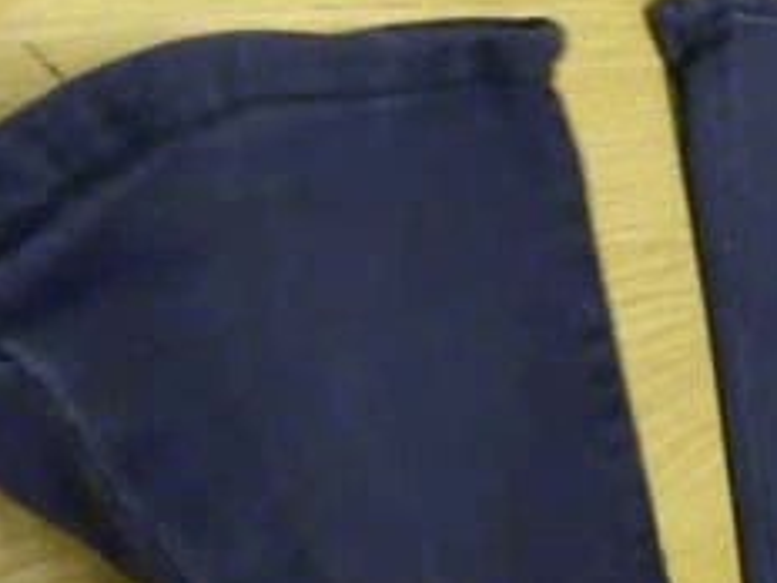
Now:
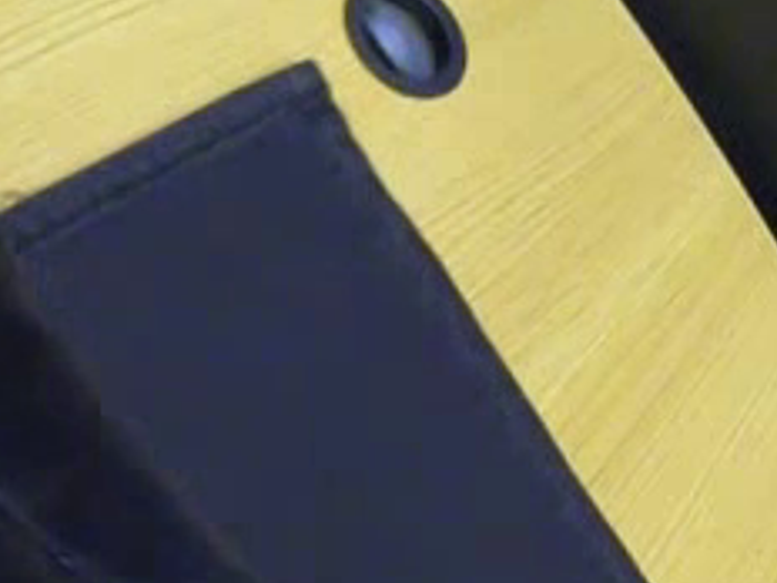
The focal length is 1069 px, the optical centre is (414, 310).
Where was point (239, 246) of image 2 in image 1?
out of view
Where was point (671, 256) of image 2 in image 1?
out of view
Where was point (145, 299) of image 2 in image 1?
out of view
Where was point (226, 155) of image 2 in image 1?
out of view
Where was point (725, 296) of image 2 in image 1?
out of view
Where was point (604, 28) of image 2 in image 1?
out of view
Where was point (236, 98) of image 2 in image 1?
out of view
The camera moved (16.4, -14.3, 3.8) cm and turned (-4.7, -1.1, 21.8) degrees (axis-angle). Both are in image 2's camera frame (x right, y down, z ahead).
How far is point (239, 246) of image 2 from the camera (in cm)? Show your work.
In image 1: out of view, so can't triangulate
Depth ~ 30.9 cm
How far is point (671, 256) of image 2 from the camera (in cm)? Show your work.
In image 1: out of view, so can't triangulate
Depth ~ 45.6 cm
